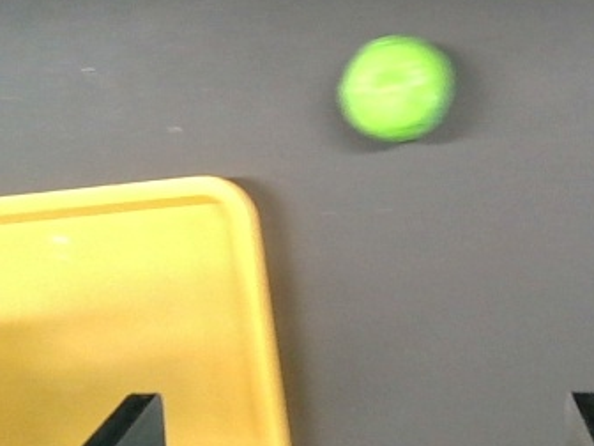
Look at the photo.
Input: Quick one: depth of the surface at (488, 170), in metres?
Output: 0.491 metres
Input: How far does the surface at (561, 188) lie from the point of view of this shot, in metres?
Output: 0.482 metres
Input: Give me the range from the camera to the surface at (506, 223). [metres]
Output: 0.495 metres
Input: What distance is there between the surface at (313, 103) and the surface at (561, 188), in metres?
Output: 0.194 metres
Input: Give the depth of the surface at (128, 96) relative to the camera. [metres]
Output: 0.539 metres
